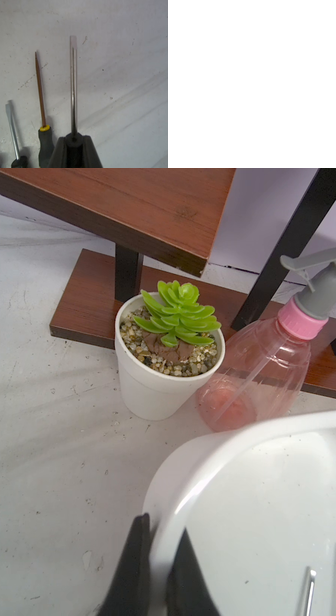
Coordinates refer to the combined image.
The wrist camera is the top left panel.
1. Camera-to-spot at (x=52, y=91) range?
16.0 centimetres.
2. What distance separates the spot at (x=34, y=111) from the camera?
15.8 centimetres.
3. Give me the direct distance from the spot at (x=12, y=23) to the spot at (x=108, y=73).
15.2 centimetres.
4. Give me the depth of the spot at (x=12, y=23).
14.2 centimetres.
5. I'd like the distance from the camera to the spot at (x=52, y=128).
16.4 centimetres.
